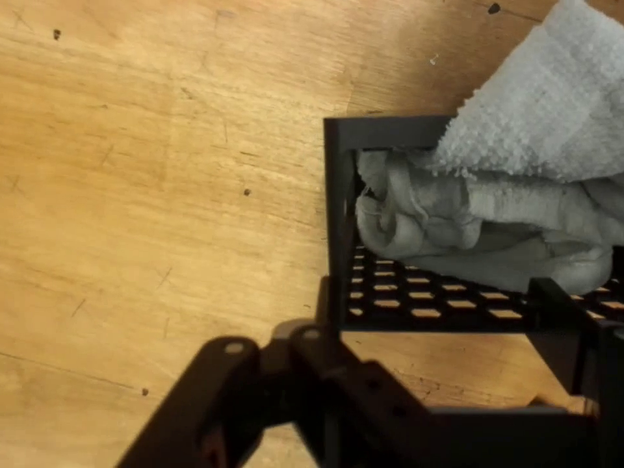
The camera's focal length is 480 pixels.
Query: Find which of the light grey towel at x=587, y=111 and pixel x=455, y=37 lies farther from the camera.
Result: It's pixel x=455, y=37.
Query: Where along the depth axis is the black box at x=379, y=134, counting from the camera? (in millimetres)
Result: Looks like 152 mm.
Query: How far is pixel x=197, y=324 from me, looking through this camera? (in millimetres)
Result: Roughly 337 mm.
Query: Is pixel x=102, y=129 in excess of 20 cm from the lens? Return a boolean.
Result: True
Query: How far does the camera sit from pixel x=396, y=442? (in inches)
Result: Roughly 3.0 in.
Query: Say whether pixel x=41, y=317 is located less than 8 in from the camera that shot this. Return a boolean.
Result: False
